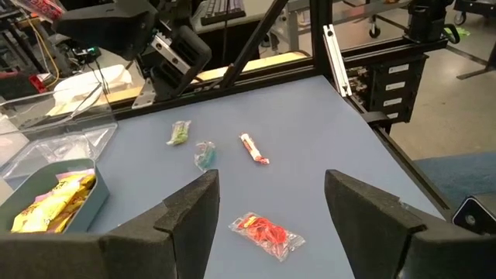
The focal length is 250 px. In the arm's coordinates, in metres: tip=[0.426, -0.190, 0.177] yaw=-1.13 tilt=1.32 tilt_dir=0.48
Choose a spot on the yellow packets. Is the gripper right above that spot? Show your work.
Yellow packets: at (53, 203)
Spot straight below the gripper: below the image
Offset right in the image ~ -0.283 m
Offset up in the image ~ 0.136 m
Image right, in the arm's axes = (cos(yaw), sin(yaw)) = (cos(-1.13), sin(-1.13)) = (0.427, -0.904)
Image up, in the arm's axes = (-sin(yaw), cos(yaw)) = (0.904, 0.427)
Move = offset right * image right + offset up * image up = -0.283 * (0.427, -0.904) + 0.136 * (0.904, 0.427) = (0.002, 0.314) m
New position = tip + move = (0.426, -0.190) + (0.002, 0.314) = (0.428, 0.124) m
Distance to move = sqrt(0.002**2 + 0.314**2) = 0.314 m
Lined up (within 0.02 m)? 0.314 >= 0.02, so no
